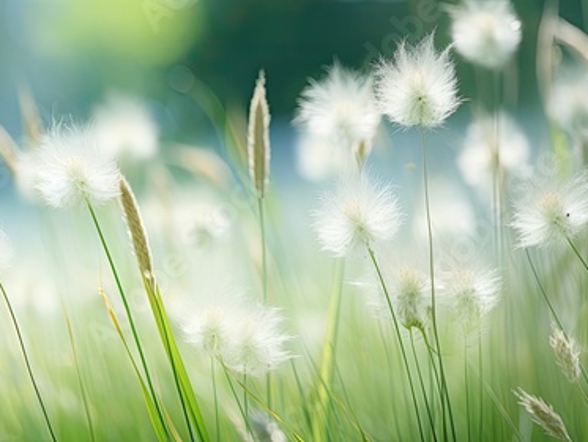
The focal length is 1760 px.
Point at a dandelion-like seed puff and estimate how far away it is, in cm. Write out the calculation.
Location: (341, 111)
Endpoints: (319, 81), (369, 150)
Size in the image = √((369 − 319)² + (150 − 81)²) = 85 px
True size ≈ 3.8 cm
Distance = focal length × true size / size in the image = 1760 × 3.8 / 85 = 78.7 cm
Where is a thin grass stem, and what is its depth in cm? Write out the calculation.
Location: (128, 314)
Endpoints: (87, 201), (167, 431)
Size in the image = √((167 − 87)² + (431 − 201)²) = 244 px
True size ≈ 8.0 cm
Distance = focal length × true size / size in the image = 1760 × 8.0 / 244 = 57.7 cm
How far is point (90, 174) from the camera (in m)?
0.618
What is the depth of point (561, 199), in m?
0.623
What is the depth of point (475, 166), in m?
0.966
